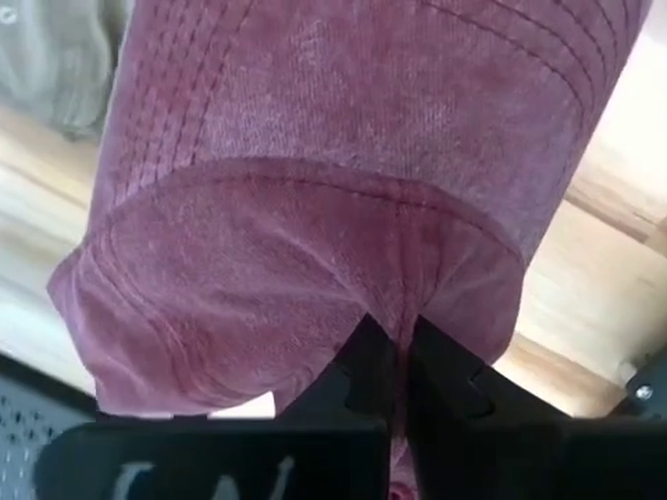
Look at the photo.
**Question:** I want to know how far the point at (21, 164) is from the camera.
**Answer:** Maybe 322 millimeters.

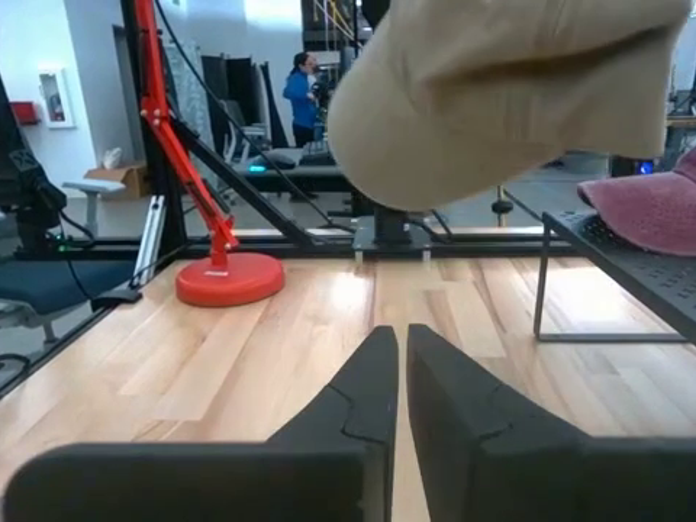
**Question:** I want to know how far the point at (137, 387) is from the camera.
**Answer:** Maybe 438 millimeters.

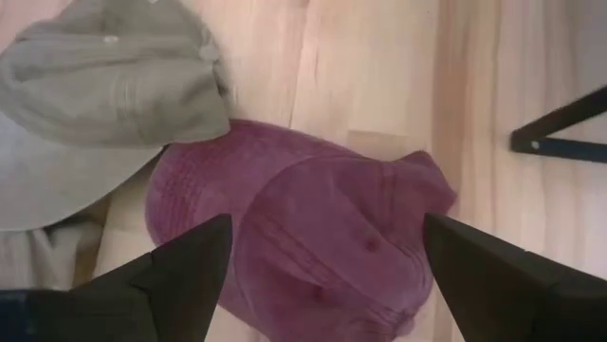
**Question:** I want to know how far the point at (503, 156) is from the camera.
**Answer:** Maybe 242 millimeters.

